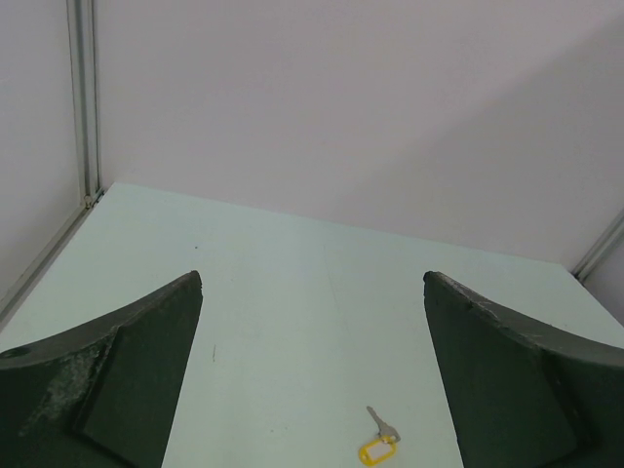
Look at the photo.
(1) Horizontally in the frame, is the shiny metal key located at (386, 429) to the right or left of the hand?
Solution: Right
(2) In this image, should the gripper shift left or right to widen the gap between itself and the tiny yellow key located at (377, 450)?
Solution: Left
